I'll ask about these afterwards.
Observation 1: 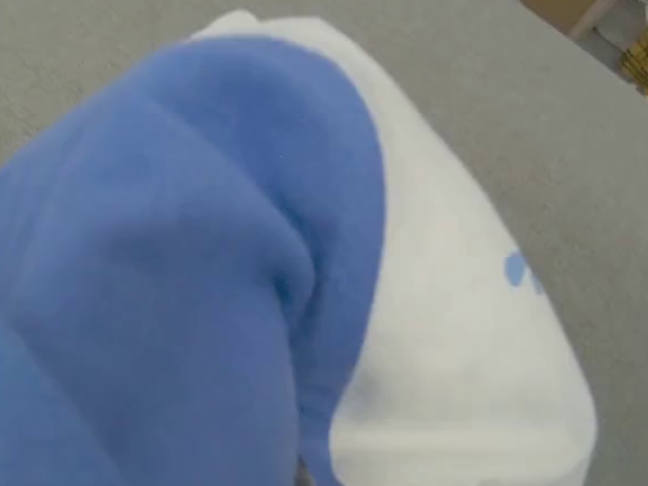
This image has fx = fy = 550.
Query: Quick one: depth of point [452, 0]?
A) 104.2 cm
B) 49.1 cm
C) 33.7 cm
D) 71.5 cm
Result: B
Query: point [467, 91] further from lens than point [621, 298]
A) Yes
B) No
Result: A
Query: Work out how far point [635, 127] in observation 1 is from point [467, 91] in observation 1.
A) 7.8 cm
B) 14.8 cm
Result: B
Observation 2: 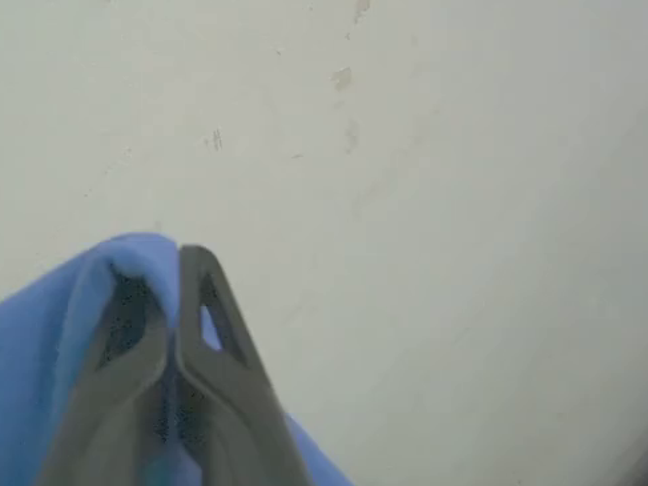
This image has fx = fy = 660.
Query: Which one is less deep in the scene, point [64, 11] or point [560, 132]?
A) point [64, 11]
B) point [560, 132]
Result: A
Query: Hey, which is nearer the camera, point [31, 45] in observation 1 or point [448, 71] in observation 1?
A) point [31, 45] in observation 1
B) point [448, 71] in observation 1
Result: A
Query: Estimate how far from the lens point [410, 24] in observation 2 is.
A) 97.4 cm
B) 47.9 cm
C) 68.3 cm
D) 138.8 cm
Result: B
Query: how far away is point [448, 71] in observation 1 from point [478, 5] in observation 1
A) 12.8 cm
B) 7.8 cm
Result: A
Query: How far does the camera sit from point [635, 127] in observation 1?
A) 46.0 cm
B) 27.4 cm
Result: A
